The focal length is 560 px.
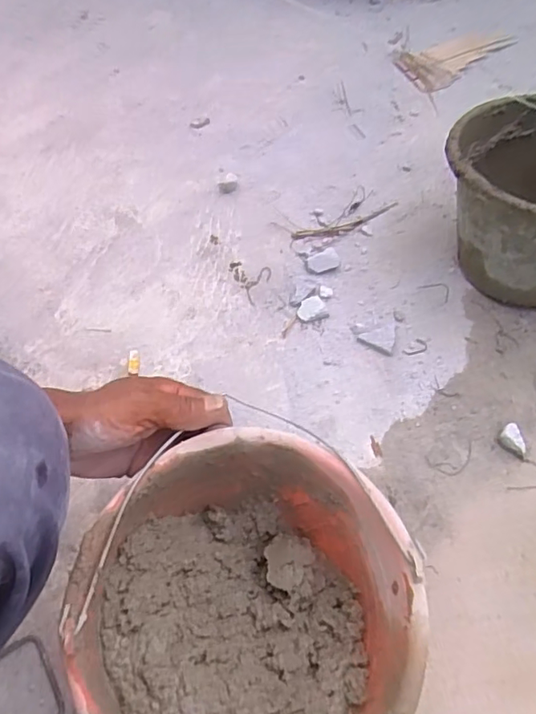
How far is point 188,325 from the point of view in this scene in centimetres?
67.2

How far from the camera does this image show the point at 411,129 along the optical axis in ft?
2.92

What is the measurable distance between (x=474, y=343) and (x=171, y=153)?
0.51 meters

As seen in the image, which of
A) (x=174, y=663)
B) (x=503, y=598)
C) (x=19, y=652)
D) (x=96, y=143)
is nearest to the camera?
(x=174, y=663)

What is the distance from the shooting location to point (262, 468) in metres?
0.46

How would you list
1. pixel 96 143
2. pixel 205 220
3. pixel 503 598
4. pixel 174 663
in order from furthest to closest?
1. pixel 96 143
2. pixel 205 220
3. pixel 503 598
4. pixel 174 663

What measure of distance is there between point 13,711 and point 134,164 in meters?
0.68

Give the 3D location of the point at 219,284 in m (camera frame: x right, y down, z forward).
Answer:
(-0.062, -0.092, 0.709)

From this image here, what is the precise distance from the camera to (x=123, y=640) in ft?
1.23

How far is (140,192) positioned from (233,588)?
1.851 feet

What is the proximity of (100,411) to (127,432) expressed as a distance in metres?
0.03

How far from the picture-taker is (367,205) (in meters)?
0.79

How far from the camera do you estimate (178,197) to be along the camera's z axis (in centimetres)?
78.1

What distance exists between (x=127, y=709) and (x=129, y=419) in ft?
0.61

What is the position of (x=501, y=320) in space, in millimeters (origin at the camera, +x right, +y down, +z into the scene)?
(295, -46, 704)

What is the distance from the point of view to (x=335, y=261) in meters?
0.72

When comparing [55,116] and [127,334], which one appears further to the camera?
[55,116]

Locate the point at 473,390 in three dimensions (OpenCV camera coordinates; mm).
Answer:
(239, 39, 651)

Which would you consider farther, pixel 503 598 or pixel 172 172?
pixel 172 172

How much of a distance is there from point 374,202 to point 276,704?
0.64m

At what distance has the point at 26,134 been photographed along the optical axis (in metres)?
0.85

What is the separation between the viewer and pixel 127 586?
402 millimetres

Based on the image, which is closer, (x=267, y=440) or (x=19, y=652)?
(x=267, y=440)
